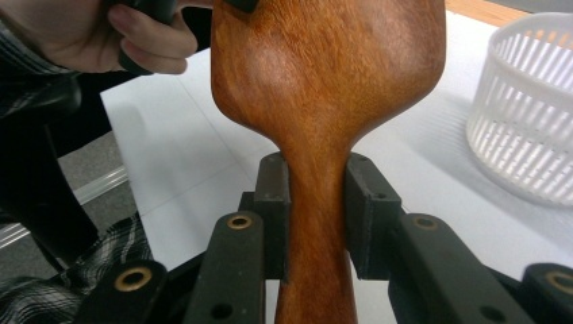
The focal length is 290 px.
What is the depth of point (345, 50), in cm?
8.3
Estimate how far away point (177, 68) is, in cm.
20.1
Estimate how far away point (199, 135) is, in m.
0.345
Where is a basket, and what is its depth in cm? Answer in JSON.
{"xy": [519, 122], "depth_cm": 21.4}
